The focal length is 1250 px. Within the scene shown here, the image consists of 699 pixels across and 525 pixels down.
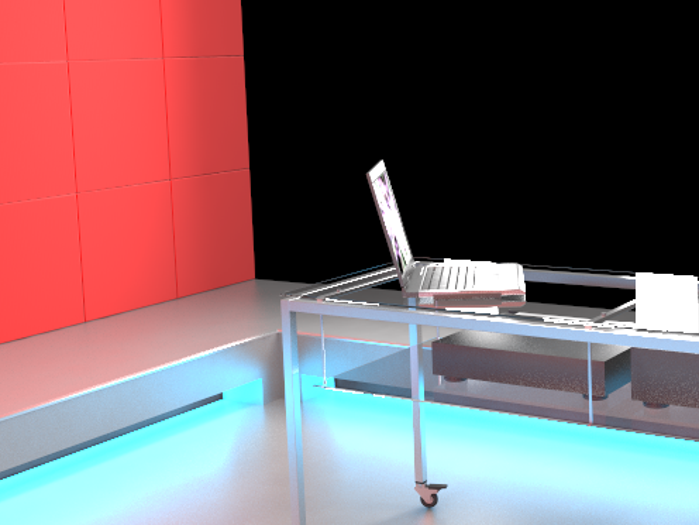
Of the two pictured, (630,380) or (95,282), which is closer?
(630,380)

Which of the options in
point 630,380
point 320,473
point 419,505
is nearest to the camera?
point 630,380

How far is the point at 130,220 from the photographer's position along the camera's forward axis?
506cm

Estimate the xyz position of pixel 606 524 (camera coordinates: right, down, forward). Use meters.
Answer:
(0.67, 0.68, 3.25)

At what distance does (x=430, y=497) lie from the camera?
11.2 feet

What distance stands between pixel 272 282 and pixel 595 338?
10.6 feet

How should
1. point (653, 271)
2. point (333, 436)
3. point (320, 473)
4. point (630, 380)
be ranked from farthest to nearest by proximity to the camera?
point (653, 271), point (333, 436), point (320, 473), point (630, 380)

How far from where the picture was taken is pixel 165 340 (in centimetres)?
452

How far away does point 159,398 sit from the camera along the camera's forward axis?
413 centimetres

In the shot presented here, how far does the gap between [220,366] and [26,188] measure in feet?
3.30

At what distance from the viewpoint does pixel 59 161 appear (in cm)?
475

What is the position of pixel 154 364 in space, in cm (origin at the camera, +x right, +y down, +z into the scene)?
(-64, 33, 418)

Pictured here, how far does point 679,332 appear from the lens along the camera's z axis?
2344mm

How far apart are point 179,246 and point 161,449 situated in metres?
1.37

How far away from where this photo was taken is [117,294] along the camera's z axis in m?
5.03

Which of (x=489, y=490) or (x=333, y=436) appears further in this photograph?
(x=333, y=436)

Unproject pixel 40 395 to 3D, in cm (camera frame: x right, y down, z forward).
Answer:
(-93, 40, 386)

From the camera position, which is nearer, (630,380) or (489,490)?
(630,380)

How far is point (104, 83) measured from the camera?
490cm

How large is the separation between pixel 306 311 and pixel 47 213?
2.12 metres

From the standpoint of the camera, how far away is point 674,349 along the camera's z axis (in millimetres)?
2356

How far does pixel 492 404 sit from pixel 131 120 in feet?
9.06

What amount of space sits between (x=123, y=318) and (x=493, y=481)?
1.91 m
